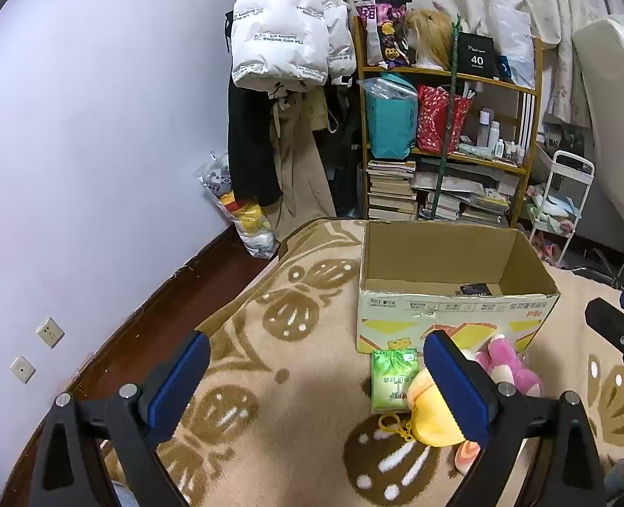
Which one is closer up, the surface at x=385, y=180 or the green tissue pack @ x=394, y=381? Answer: The green tissue pack @ x=394, y=381
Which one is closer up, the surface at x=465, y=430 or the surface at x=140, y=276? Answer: The surface at x=465, y=430
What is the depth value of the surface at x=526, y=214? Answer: About 832 mm
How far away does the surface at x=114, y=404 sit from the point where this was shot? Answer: About 54 mm
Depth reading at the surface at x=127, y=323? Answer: About 870 mm
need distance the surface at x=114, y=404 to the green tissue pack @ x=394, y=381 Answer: About 265 mm
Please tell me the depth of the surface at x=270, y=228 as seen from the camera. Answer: About 1155 mm
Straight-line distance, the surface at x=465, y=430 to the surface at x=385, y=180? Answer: About 1064 mm
